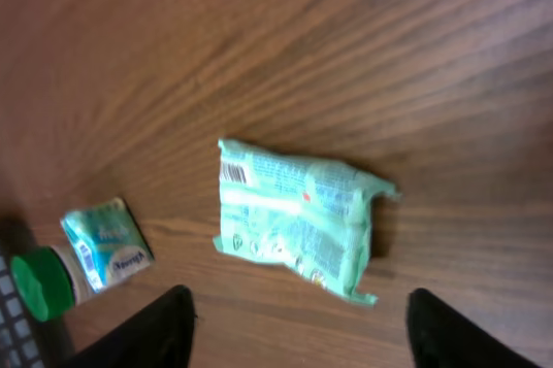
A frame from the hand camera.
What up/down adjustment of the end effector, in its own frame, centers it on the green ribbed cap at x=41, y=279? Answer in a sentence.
The gripper should go 127 millimeters down.
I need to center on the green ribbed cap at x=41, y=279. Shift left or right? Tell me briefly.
Easy: left.
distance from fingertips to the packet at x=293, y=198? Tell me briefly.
My estimate: 96 millimeters.
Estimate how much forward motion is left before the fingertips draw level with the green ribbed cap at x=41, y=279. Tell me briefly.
Roughly 153 millimeters ahead of the tips.
